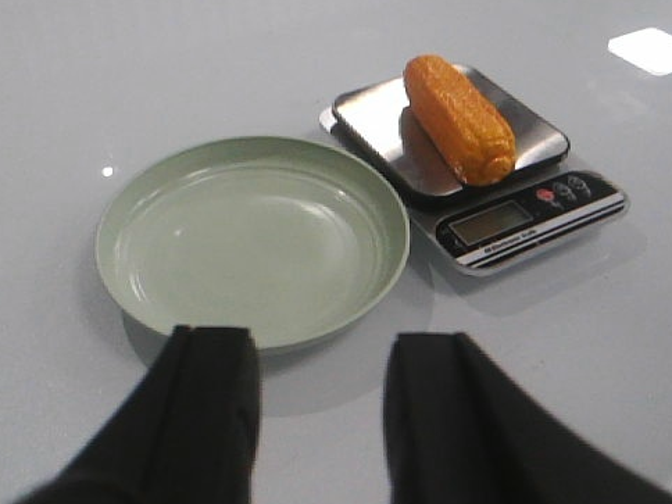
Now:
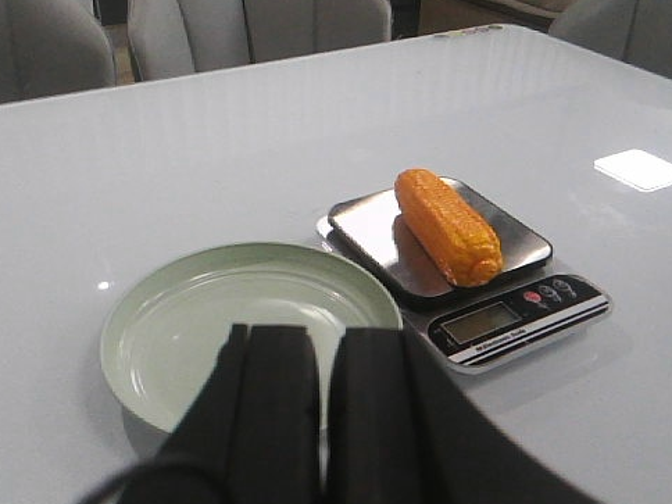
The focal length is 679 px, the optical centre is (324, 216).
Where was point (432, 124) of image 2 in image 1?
[444, 2]
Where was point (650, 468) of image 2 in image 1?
[656, 371]
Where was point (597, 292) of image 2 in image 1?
[614, 190]
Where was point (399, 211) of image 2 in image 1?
[407, 103]
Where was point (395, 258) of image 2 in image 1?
[402, 154]
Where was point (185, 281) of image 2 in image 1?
[183, 177]
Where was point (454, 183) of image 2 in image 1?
[466, 71]
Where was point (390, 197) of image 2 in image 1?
[398, 87]
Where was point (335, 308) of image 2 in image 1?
[339, 207]
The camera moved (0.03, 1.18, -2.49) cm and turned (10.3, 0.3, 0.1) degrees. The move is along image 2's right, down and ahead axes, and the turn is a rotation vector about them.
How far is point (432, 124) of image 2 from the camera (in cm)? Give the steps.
Same point in image 1: (444, 2)
Lens distortion: small
Corrected for the turn = (444, 2) rotated by (-10.3, -0.3, -0.1) degrees = (436, 130)
Parallax in y = 130 - 124 = 6 px, too small to triangulate
Estimated depth ~ 81.3 cm
